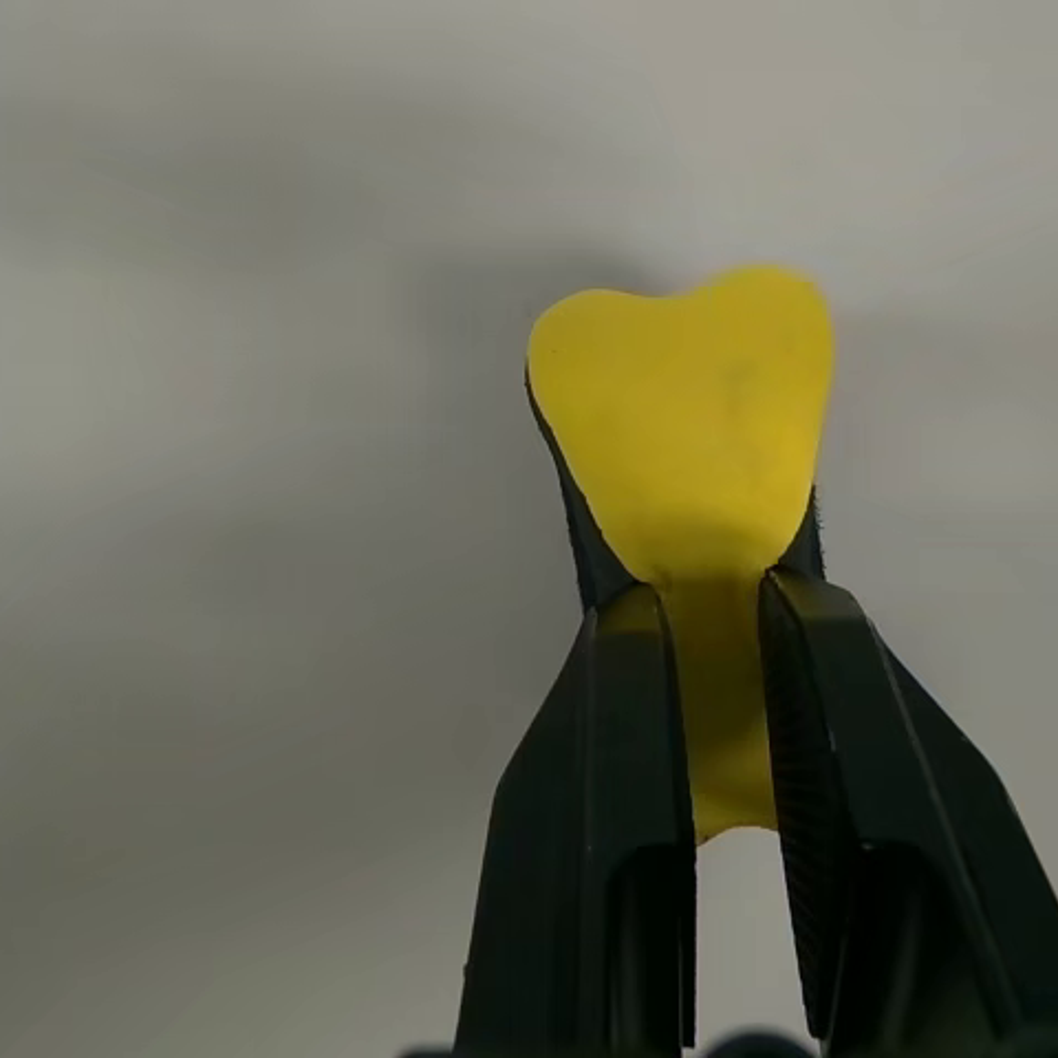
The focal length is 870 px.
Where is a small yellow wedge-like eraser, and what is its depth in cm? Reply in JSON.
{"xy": [684, 402], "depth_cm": 9.8}
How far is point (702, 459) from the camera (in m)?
0.097
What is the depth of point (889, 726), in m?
0.068
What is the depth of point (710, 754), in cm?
9.2
